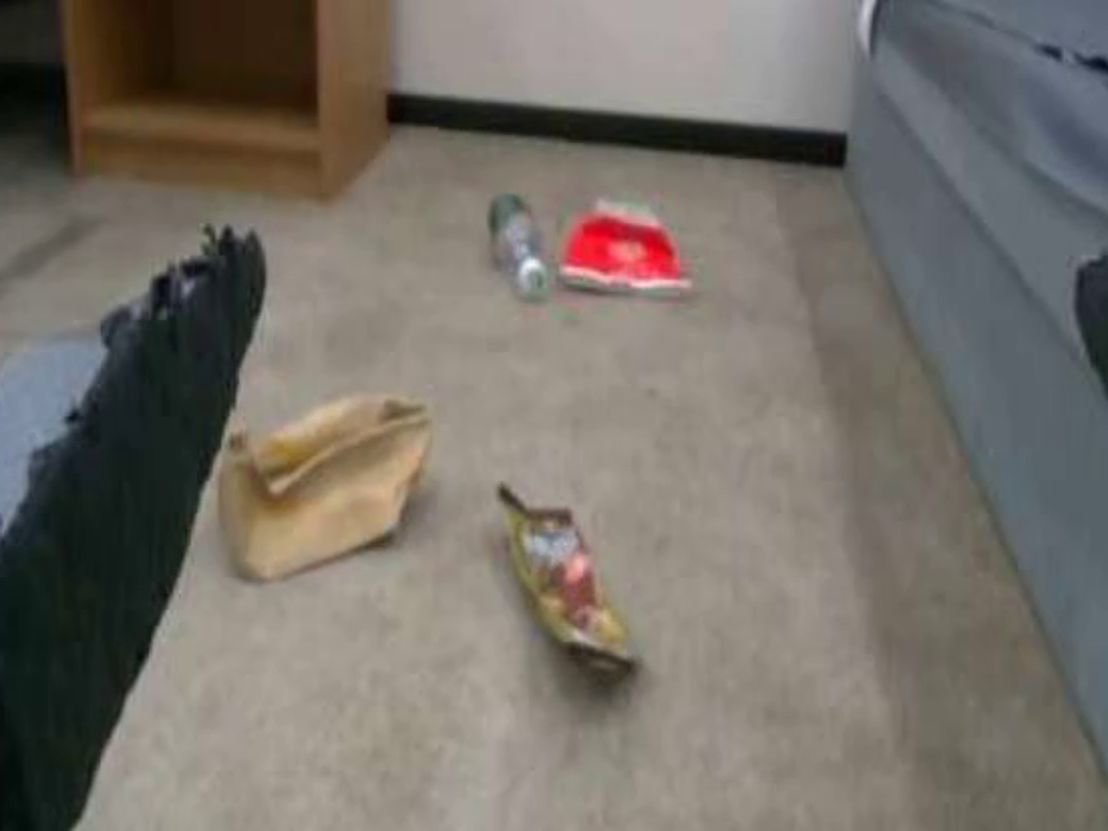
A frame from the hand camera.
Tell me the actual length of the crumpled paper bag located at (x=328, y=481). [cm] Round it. 17cm
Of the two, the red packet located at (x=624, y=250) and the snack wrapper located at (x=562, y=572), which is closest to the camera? the snack wrapper
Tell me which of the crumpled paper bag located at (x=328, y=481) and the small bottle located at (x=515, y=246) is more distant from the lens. the small bottle
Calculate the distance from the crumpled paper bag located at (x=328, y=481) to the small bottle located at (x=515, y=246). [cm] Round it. 49cm
